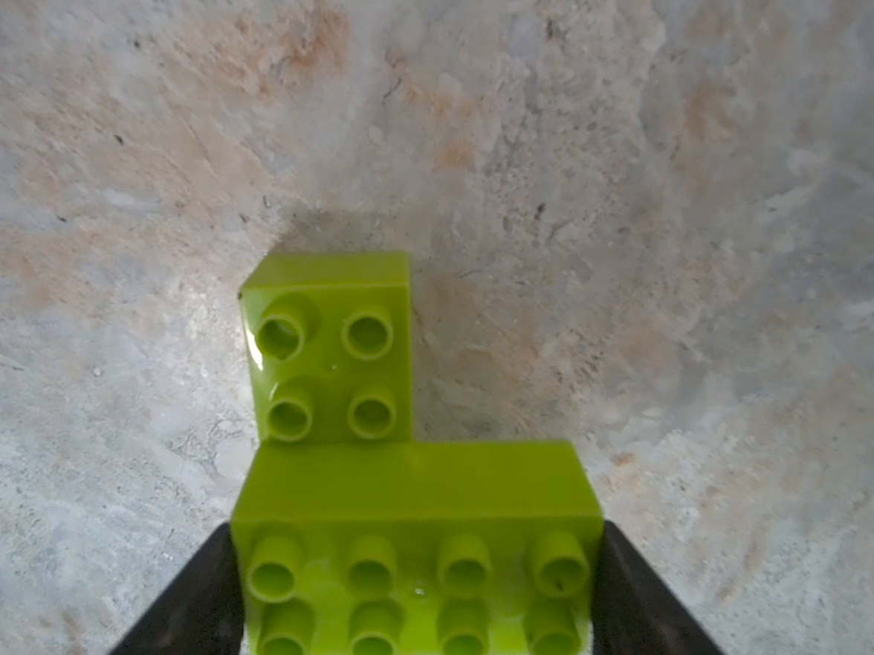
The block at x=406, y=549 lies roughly 0.011 m from the fingertips.
